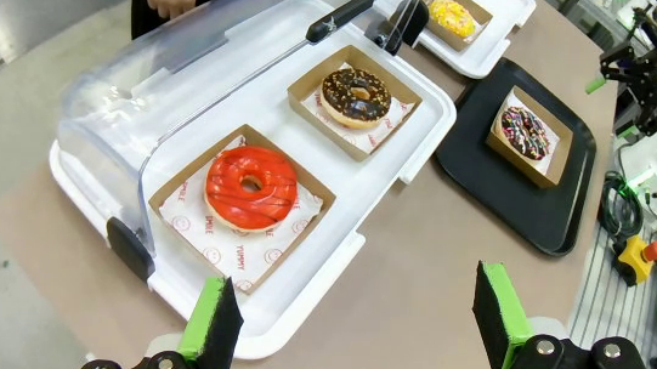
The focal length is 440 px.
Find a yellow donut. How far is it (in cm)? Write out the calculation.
Position in the image: (446, 11)
Opposite edges: (431, 4), (474, 28)
Span in the image = √((474 − 431)² + (28 − 4)²) = 49 px
Actual span ≈ 8.8 cm
Depth = focal length × actual span / span in the image = 440 × 8.8 / 49 = 79.0 cm
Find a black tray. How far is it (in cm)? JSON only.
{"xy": [543, 214], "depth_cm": 58.9}
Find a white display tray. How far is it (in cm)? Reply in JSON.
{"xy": [284, 300], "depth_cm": 40.6}
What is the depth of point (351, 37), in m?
0.643
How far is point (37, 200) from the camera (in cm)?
38.7
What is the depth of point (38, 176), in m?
0.401
